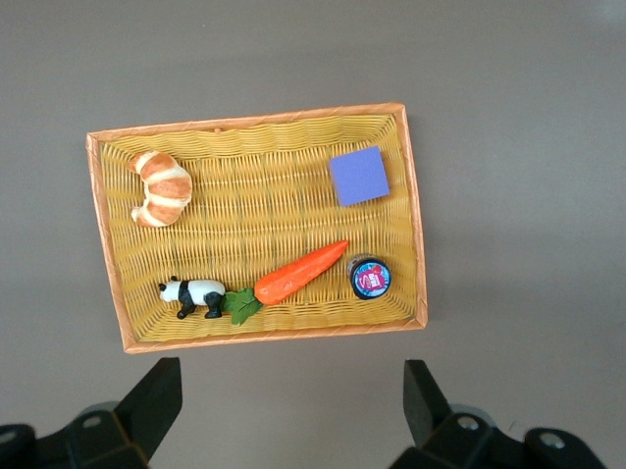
- front-most of the spot at pixel <426, 426>, the spot at pixel <89, 248>: the spot at pixel <426, 426>
- 3D distance between the spot at pixel <89, 248> and the spot at pixel <281, 323>: 295 millimetres
- the spot at pixel <99, 213> depth value: 473 millimetres
